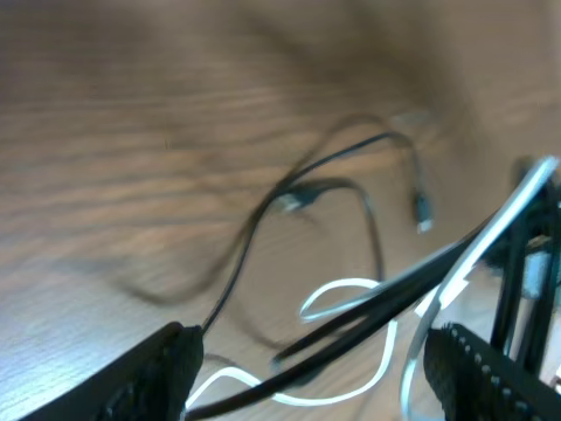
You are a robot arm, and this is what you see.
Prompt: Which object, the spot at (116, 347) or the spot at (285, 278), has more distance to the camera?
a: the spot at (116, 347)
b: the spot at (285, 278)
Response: b

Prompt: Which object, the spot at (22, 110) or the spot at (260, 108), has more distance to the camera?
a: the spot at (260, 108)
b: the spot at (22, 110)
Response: a

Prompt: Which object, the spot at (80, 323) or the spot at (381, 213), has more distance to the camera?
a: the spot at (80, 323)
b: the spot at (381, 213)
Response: b

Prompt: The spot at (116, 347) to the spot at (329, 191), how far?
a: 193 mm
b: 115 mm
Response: a

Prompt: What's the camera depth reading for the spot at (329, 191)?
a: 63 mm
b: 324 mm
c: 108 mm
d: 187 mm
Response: b

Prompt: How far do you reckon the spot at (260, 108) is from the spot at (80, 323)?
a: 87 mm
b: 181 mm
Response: b

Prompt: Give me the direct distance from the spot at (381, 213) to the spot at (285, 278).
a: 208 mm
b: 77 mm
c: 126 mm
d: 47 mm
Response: c

